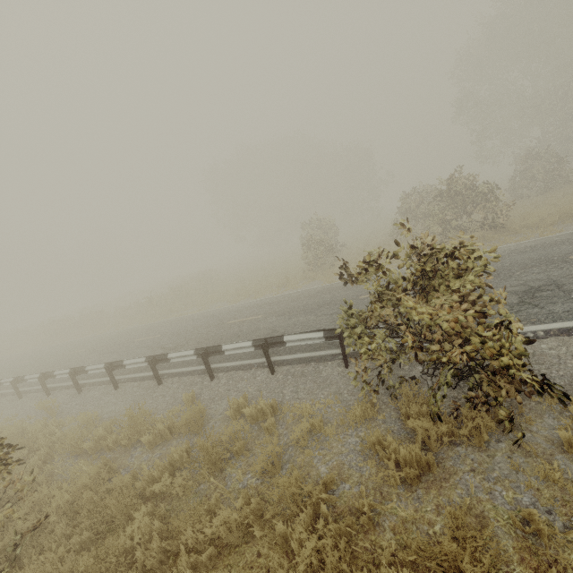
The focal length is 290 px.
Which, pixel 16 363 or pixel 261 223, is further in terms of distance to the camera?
pixel 261 223

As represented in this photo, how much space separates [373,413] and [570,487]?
2.39 m

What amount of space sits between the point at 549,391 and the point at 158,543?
514cm

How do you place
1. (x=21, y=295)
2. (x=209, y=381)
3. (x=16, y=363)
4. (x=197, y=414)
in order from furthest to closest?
(x=21, y=295) → (x=16, y=363) → (x=209, y=381) → (x=197, y=414)

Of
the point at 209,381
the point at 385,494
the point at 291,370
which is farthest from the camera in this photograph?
the point at 209,381

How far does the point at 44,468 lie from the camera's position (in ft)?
21.3

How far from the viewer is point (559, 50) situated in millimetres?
24609

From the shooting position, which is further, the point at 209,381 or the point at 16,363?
the point at 16,363

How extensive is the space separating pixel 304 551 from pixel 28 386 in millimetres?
15766

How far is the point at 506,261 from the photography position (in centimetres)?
921

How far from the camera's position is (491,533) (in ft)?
8.67

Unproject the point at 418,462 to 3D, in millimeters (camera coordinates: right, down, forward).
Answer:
(1668, 2222, 3619)

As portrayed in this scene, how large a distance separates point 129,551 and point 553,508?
504 cm

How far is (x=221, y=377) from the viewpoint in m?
8.05

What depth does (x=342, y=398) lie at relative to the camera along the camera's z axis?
18.1 ft

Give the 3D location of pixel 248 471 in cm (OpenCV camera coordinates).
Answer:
(-60, 293, 455)

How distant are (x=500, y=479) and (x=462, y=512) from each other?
78 cm

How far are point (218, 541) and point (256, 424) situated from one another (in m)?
2.04

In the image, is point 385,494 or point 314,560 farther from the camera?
point 385,494

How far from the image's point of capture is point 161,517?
4.18 m

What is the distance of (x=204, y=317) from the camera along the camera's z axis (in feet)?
50.2

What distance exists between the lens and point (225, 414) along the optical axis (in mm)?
6234
